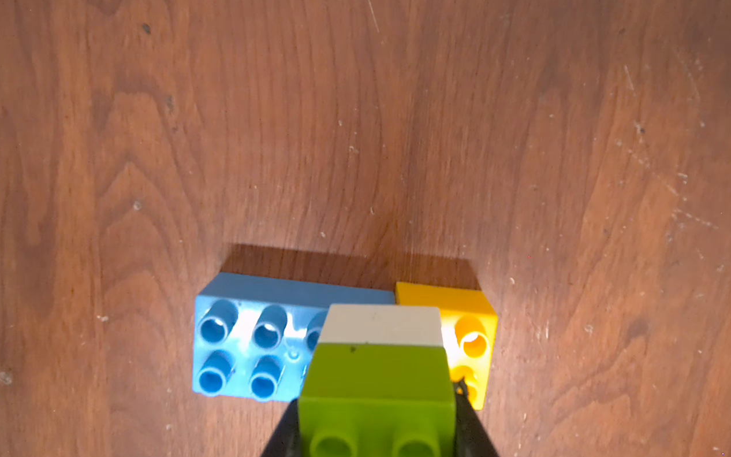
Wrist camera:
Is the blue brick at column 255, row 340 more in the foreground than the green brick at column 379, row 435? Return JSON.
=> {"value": false}
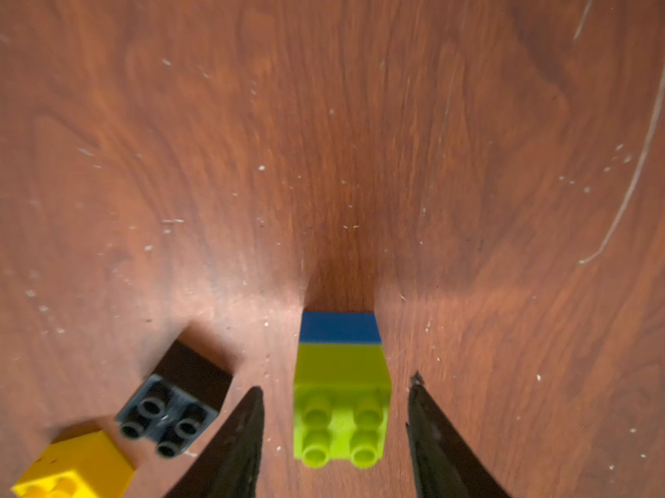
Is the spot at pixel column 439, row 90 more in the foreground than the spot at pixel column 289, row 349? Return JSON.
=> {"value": true}
